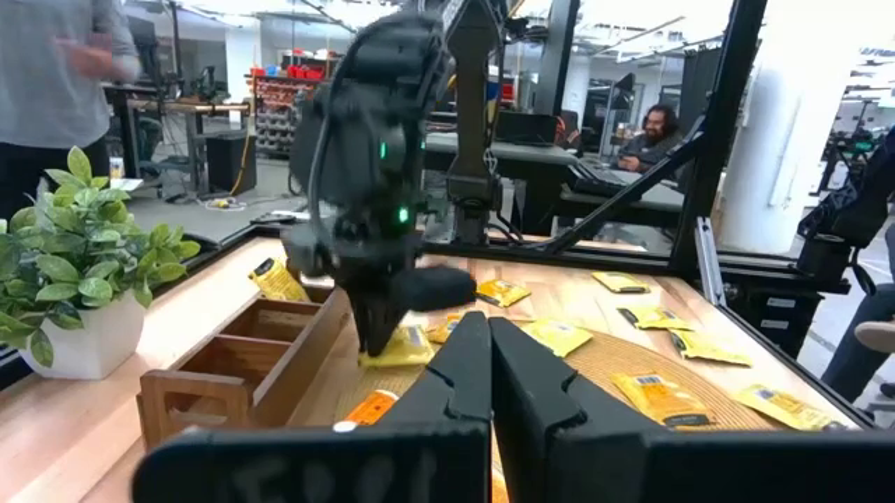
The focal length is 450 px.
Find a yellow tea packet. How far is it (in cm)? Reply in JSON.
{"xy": [561, 336], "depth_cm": 54.9}
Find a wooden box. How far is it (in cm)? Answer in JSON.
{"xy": [234, 386], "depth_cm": 29.9}
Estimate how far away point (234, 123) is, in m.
4.049
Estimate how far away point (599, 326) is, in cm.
59.2
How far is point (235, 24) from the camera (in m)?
4.150
